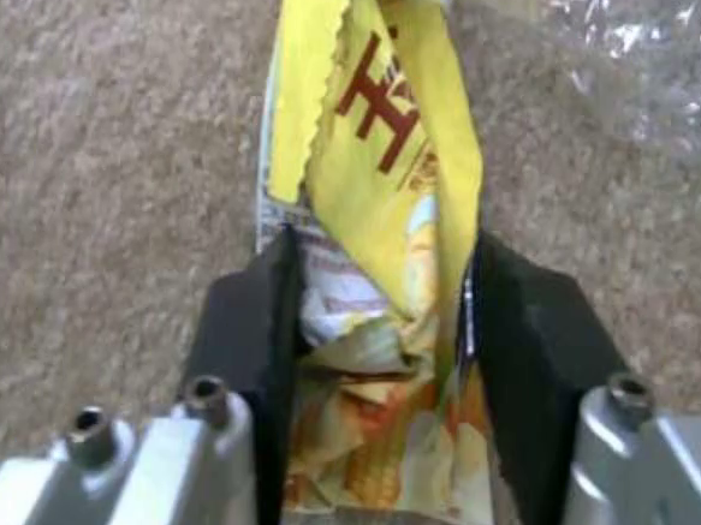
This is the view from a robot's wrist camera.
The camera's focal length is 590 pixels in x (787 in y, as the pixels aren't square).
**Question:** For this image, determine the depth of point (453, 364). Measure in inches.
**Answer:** 5.1

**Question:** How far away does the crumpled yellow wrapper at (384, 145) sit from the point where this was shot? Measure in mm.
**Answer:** 132

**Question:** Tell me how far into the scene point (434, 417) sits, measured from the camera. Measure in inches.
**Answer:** 5.1

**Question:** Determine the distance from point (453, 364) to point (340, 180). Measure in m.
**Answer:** 0.039

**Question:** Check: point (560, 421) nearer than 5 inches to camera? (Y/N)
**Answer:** Y

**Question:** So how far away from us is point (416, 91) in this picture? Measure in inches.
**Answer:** 5.3

